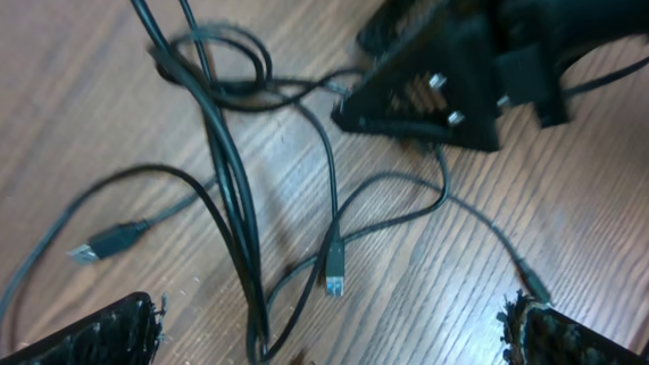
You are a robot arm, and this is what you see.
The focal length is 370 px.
<question>What's the extra depth of the point at x=334, y=197 beyond the point at x=397, y=60, in m?</question>
<answer>0.120m.</answer>
<question>Depth estimate for the point at x=171, y=252, please. (Unit: m)</question>
<answer>0.261m.</answer>
<question>what is distance of the point at x=323, y=64 to the camera
(Unit: m)</question>
<answer>0.281m.</answer>
<question>What's the distance from my viewpoint to the point at x=238, y=7, in m?</question>
<answer>0.282m.</answer>
